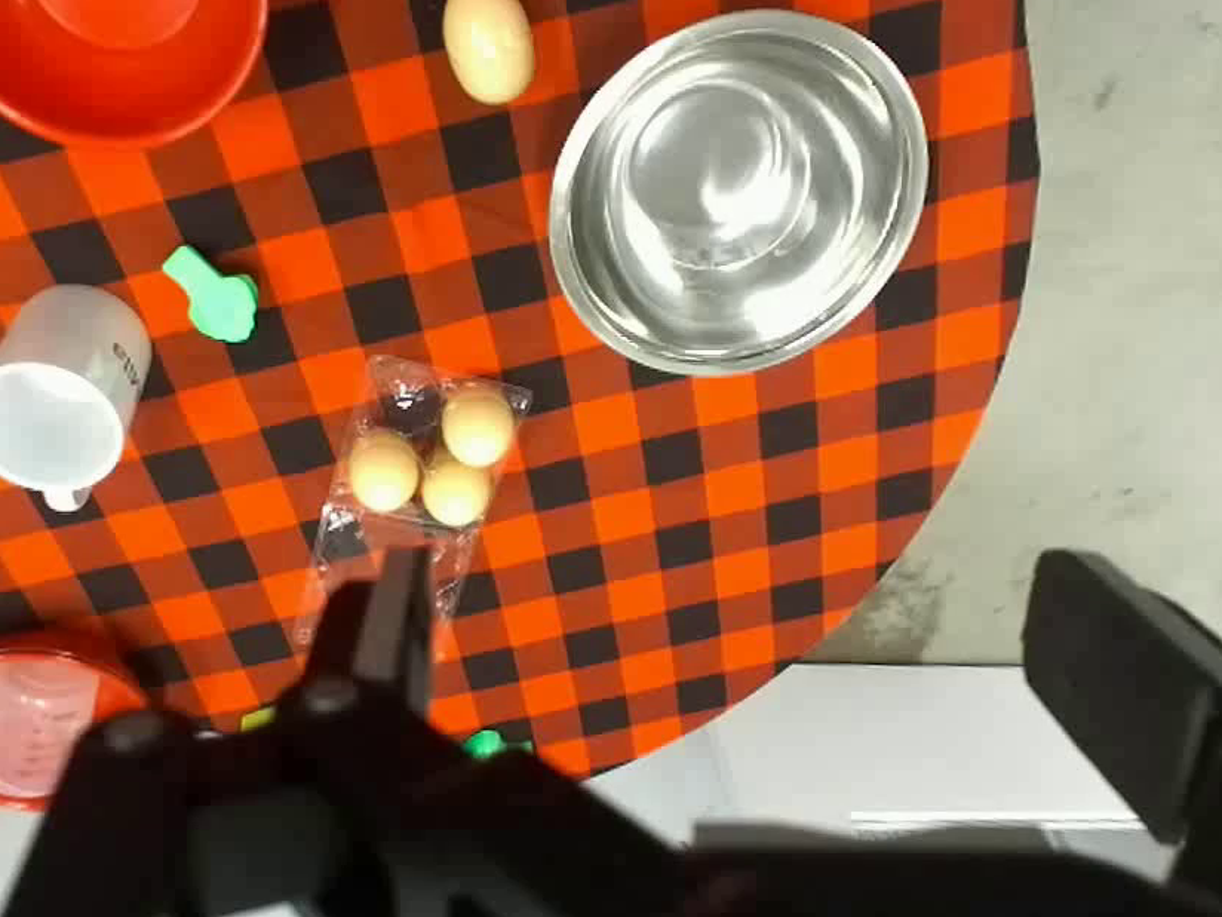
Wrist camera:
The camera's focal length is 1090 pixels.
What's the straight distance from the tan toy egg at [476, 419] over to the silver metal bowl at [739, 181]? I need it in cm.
About 21.1 cm.
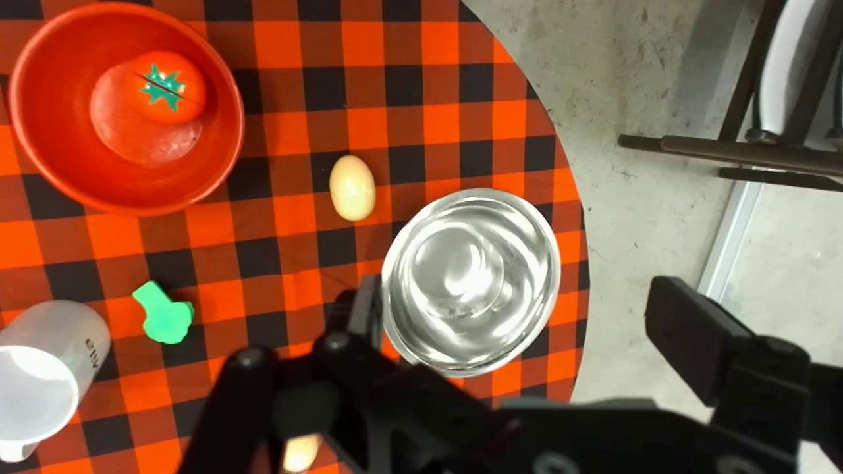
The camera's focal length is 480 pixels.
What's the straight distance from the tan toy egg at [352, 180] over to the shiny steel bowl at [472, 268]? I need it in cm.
About 18.5 cm.
